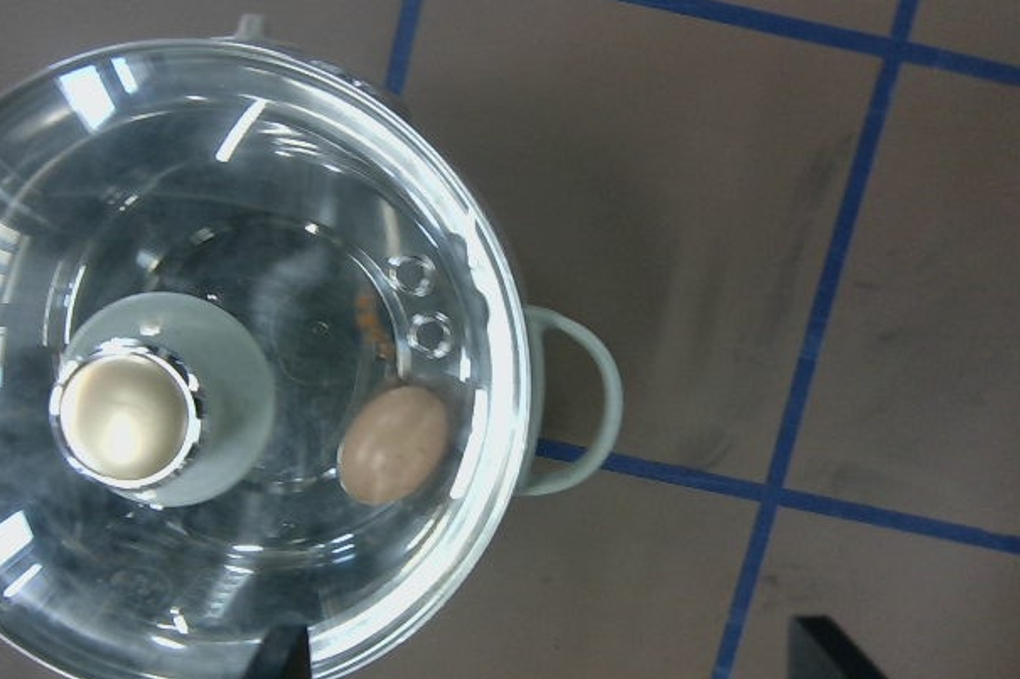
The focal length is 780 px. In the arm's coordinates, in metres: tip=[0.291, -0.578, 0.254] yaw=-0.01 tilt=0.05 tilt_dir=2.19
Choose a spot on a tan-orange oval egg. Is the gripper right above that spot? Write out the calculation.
Tan-orange oval egg: pixel (391, 447)
Spot straight below the gripper: (523, 436)
Gap right in the image ≈ -0.055 m
Gap up in the image ≈ 0.011 m
Image right, in the arm's axes = (cos(yaw), sin(yaw)) = (cos(-0.01), sin(-0.01)) = (1.000, -0.010)
Image up, in the arm's axes = (-sin(yaw), cos(yaw)) = (0.010, 1.000)
Move = gap right × image right + gap up × image up = -0.055 × (1.000, -0.010) + 0.011 × (0.010, 1.000) = (-0.055, 0.012) m
Target = tip + move = (0.291, -0.578) + (-0.055, 0.012) = (0.236, -0.566) m
Length of the move = √((-0.055)² + 0.012²) = 0.056 m
Lined up (within 0.02 m)? 0.056 ≥ 0.02, so no
